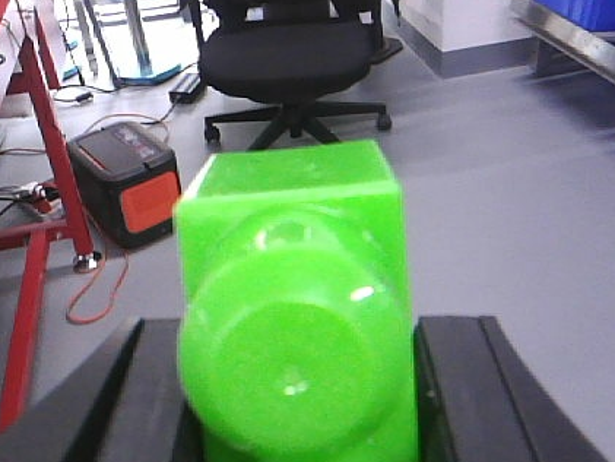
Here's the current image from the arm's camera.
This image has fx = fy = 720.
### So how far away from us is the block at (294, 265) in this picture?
0.09 metres

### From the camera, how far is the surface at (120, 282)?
1.93 metres

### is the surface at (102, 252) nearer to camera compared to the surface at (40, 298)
no

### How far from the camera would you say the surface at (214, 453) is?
0.10 metres

